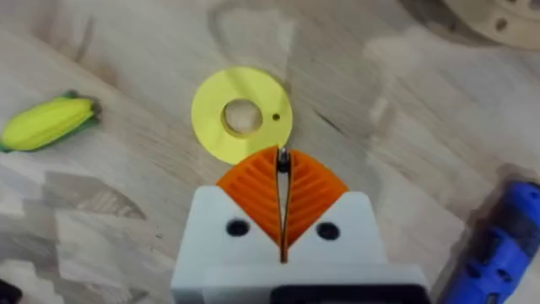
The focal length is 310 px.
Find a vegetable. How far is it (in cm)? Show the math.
Position in the image: (47, 122)
Opposite edges: (40, 104), (56, 141)
Apparent size = √((56 − 40)² + (141 − 104)²) = 40 px
True size ≈ 3.5 cm
Depth = focal length × true size / apparent size = 310 × 3.5 / 40 = 27.1 cm
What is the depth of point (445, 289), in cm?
36.3
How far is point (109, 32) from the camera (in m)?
0.271
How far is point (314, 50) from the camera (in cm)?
27.5
